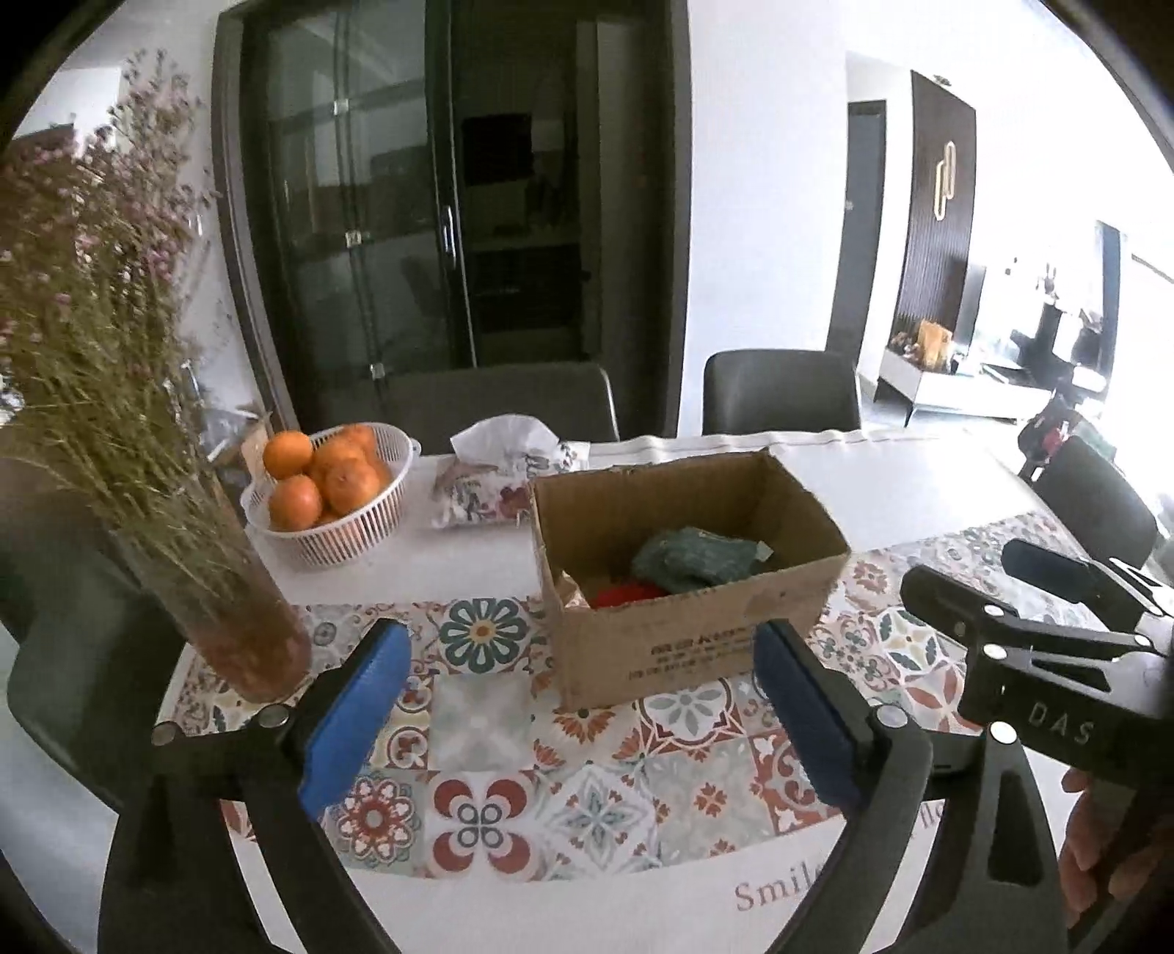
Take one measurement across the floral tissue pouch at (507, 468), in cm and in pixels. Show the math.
Physical span ≈ 19.8 cm
Edge pixels: (439, 474), (587, 462)
Span in the image = √((587 − 439)² + (474 − 462)²) = 148 px
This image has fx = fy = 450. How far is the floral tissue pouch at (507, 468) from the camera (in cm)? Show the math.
Distance = focal length × physical span / span in the image = 450 × 19.8 / 148 = 60.2 cm
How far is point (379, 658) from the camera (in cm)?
9.9
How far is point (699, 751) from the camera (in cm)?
33.0
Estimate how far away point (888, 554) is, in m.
0.49
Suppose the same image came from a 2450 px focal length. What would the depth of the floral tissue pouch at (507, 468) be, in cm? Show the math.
Distance = focal length × physical span / span in the image = 2450 × 19.8 / 148 = 327.8 cm
